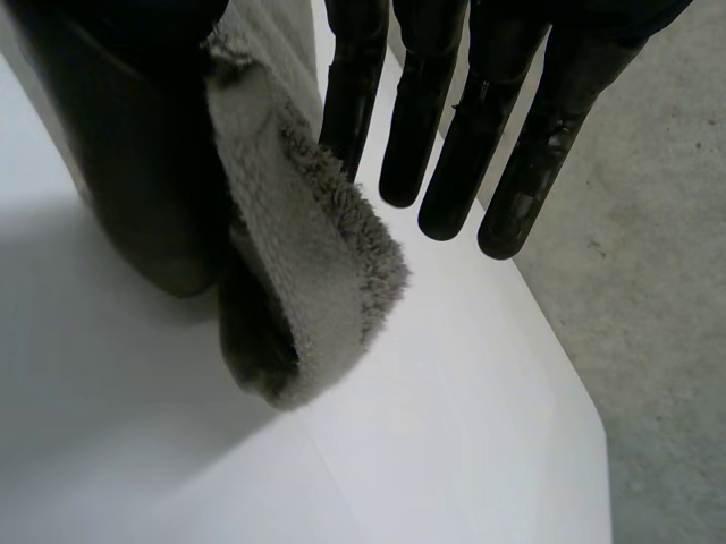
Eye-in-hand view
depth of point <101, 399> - 127 mm
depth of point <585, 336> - 643 mm
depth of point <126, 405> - 132 mm
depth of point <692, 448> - 608 mm
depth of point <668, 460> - 624 mm
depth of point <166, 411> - 140 mm
